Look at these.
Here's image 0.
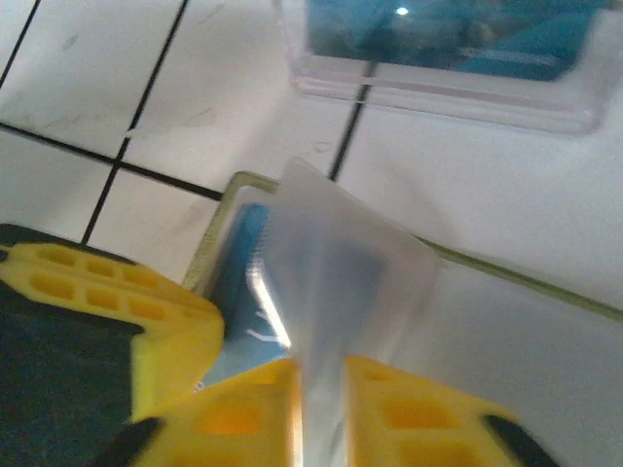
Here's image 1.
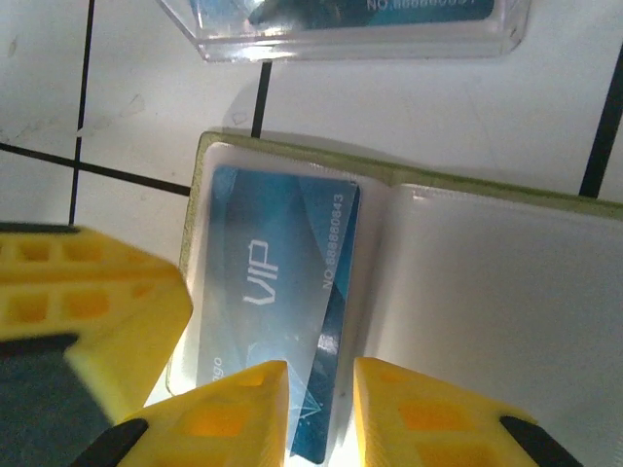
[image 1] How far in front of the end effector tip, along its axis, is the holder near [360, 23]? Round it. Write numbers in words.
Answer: Two inches.
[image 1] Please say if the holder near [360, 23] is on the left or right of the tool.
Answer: Right.
